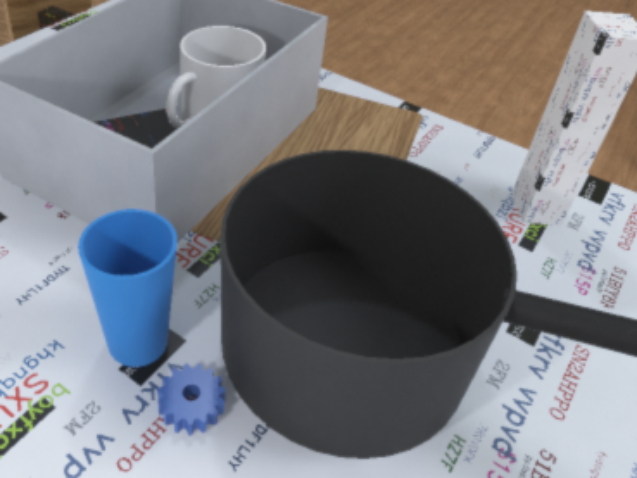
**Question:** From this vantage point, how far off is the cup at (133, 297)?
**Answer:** 0.422 m

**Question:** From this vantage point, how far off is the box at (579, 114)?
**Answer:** 0.573 m

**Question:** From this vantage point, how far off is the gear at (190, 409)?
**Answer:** 0.455 m

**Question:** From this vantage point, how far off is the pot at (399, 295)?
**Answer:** 0.566 m

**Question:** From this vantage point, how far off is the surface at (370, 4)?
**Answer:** 2.490 m

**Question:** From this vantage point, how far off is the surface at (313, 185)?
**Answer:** 0.534 m

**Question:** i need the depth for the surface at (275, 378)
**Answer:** 0.424 m

